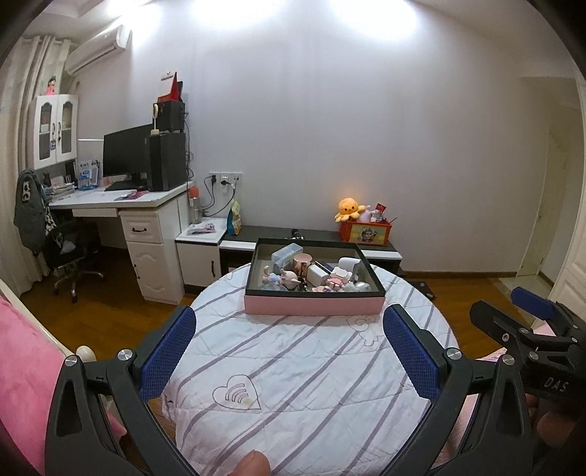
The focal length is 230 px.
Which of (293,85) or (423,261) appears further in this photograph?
(423,261)

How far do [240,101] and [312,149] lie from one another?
1.976ft

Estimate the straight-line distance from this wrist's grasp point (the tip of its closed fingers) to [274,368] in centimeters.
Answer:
24.2

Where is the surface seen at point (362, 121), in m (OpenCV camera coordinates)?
(0.521, -0.826, 1.350)

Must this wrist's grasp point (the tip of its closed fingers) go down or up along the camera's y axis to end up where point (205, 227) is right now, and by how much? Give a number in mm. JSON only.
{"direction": "up", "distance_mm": 126}

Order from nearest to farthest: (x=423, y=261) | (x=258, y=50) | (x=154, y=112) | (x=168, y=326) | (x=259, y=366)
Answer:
(x=168, y=326), (x=259, y=366), (x=154, y=112), (x=258, y=50), (x=423, y=261)

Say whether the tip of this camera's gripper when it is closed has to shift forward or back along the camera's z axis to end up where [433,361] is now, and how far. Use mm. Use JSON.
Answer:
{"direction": "back", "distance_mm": 69}

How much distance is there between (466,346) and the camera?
3.470 ft

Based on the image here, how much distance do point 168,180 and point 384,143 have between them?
147.8 cm

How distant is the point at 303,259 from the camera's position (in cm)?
53.0

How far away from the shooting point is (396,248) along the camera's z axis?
68.18 inches

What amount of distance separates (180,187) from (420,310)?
4.745ft

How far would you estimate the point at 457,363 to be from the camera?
0.180 feet

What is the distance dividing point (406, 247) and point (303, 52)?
1725mm

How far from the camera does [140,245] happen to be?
1161 mm

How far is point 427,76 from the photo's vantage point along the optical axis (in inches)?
45.02

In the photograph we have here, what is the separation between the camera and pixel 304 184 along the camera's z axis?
154.8cm

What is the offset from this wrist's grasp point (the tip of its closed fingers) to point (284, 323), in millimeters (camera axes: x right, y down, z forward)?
(-6, 121, 274)

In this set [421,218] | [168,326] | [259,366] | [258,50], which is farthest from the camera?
[421,218]

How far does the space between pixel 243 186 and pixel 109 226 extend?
1441 millimetres

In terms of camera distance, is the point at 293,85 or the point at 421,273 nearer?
the point at 293,85

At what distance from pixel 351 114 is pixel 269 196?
2.708 ft

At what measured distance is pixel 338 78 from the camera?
122.7 centimetres

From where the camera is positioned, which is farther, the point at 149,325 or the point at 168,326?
the point at 149,325

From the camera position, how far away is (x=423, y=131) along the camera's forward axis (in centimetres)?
133.9

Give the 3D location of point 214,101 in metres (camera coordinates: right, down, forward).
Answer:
(-0.512, -0.970, 1.303)

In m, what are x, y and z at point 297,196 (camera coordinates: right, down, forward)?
(0.074, -0.315, 1.582)
